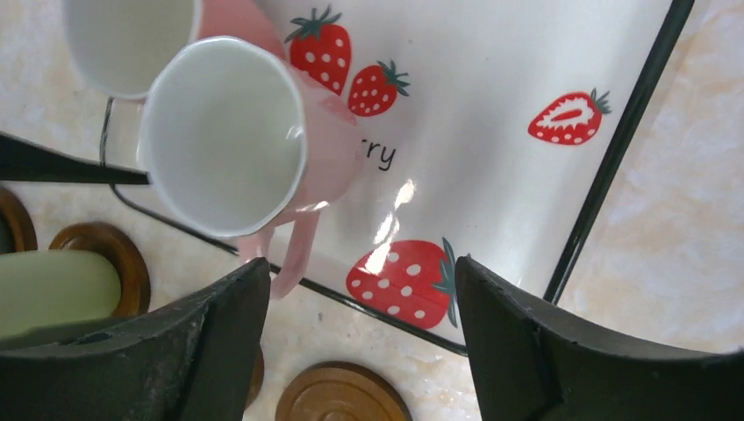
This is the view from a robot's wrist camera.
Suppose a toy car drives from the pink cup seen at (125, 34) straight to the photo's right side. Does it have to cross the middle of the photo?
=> yes
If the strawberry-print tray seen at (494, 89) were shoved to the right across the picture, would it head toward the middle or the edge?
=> the edge
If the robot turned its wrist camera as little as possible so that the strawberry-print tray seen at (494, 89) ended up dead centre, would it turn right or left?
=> right
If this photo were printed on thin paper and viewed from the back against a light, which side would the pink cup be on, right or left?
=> right
